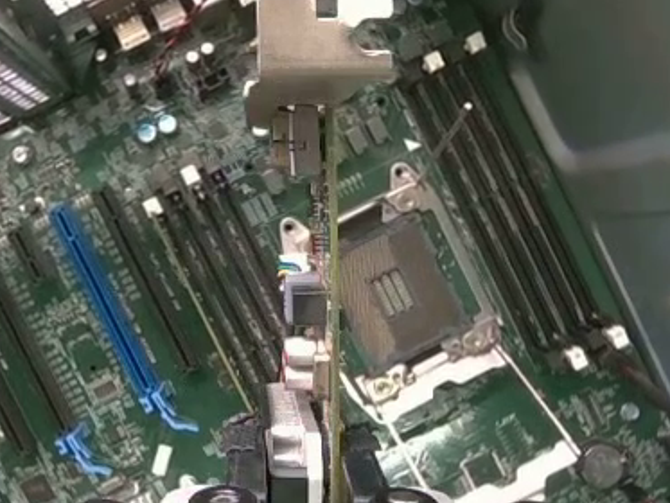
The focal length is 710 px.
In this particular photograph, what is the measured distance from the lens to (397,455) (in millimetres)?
324

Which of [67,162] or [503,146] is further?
[503,146]

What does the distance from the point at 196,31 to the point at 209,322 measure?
0.13 metres

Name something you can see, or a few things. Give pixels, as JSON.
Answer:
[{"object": "gpu", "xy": [306, 318]}]

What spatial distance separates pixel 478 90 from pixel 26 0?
0.19m

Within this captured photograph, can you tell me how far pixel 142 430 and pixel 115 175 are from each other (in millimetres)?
114

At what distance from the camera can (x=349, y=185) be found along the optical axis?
0.32m

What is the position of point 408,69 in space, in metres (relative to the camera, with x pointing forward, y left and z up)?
(0.321, -0.032, 0.082)

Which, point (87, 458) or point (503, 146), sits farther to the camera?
point (503, 146)

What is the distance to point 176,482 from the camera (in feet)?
1.02

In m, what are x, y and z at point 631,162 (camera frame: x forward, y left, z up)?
(0.279, -0.111, 0.034)

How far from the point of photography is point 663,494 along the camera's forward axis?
345 millimetres

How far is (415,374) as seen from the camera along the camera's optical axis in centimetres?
32.1

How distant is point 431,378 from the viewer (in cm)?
32.0

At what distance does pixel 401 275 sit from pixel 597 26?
128 millimetres

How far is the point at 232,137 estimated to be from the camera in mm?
313

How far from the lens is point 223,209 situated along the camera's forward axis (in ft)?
1.02
